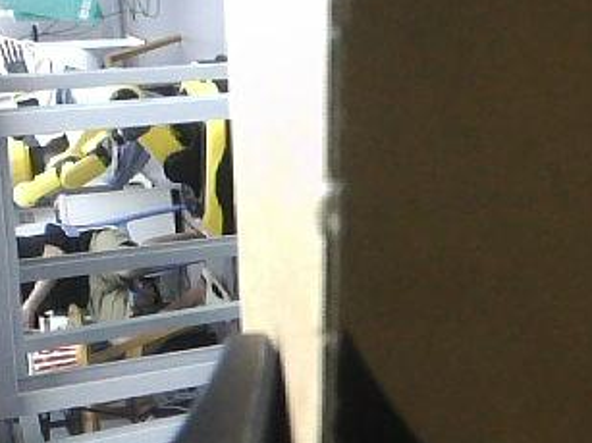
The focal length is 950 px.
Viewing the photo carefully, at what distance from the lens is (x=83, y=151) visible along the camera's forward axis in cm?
372.4

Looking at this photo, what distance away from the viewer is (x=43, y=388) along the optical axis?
2.057 metres

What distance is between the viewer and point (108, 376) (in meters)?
2.092

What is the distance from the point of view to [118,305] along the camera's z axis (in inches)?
153.52

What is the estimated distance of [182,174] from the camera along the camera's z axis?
12.905 feet

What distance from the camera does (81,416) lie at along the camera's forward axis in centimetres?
239.7

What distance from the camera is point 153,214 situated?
4182 millimetres

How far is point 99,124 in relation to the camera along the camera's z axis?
1.989m

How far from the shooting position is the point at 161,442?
2.154 meters

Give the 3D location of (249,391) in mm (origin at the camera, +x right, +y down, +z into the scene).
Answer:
(-5, 17, 99)
